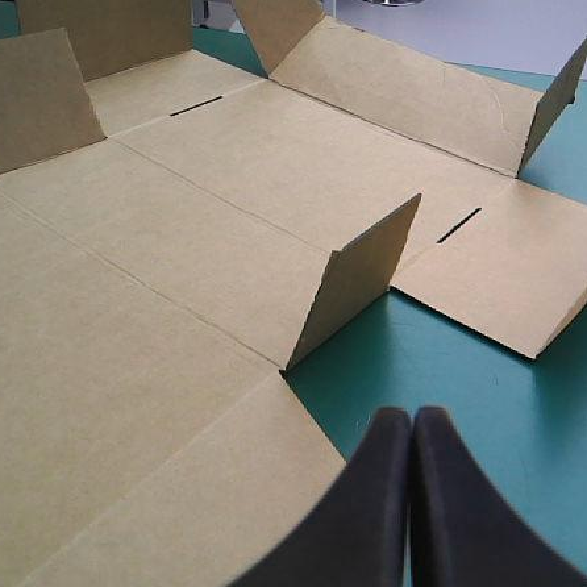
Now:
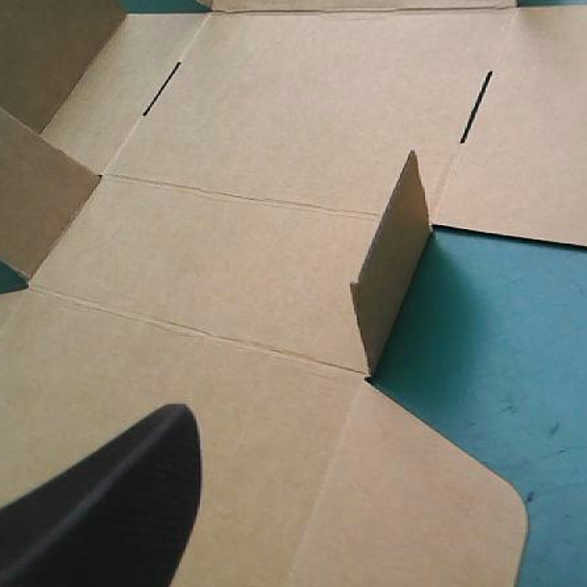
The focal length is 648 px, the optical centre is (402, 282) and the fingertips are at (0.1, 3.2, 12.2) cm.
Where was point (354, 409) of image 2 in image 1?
[256, 390]
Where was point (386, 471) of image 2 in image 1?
[261, 449]
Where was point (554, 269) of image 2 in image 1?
[480, 357]
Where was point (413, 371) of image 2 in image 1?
[326, 383]
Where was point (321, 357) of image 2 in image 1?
[245, 340]
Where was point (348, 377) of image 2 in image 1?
[263, 363]
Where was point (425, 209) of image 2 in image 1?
[393, 267]
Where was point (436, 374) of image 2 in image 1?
[345, 392]
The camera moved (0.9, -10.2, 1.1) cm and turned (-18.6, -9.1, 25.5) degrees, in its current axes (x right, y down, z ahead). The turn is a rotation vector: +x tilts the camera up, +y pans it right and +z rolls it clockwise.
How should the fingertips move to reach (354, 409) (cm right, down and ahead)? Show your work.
Same point in image 1: (256, 390)
Lens distortion: small
With the camera's turn undone = (256, 390) rotated by (18.6, 9.1, -25.5) degrees = (373, 213)
Shift in y = 213 - 409 = -196 px
Pixels from centre = 213 - 282 = -69 px
Depth = (focal length * move down - pixels from centre * move ahead) / shift = (648 * (-10.2) - (-69) * 1.1) / (-196) = (-6609.6 - (-75.9)) / (-196) = -6533.7 / (-196) = 33.3 cm
Right of the camera = (x - centre x) * depth / focal length = (354 - 402) * 33.3 / 648 = -2.5 cm
Down from the camera = (y - centre y) * depth / focal length = (409 - 282) * 33.3 / 648 = 6.5 cm
Offset = (right, down, depth) - fingertips = (-2.5, 6.5, 33.3) - (0.1, 3.2, 12.2) = (-2.6, 3.3, 21.1) cm
Between the fingers? no
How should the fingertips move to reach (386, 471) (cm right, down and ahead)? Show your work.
Same point in image 1: (261, 449)
Lens distortion: small
With the camera's turn undone = (261, 449) rotated by (18.6, 9.1, -25.5) degrees = (403, 260)
Shift in y = 260 - 471 = -211 px
Pixels from centre = 260 - 282 = -22 px
Depth = (focal length * move down - pixels from centre * move ahead) / shift = (648 * (-10.2) - (-22) * 1.1) / (-211) = (-6609.6 - (-24.2)) / (-211) = -6585.4 / (-211) = 31.2 cm
Right of the camera = (x - centre x) * depth / focal length = (386 - 402) * 31.2 / 648 = -0.8 cm
Down from the camera = (y - centre y) * depth / focal length = (471 - 282) * 31.2 / 648 = 9.1 cm
Offset = (right, down, depth) - fingertips = (-0.8, 9.1, 31.2) - (0.1, 3.2, 12.2) = (-0.9, 5.9, 19.0) cm
Between the fingers? no
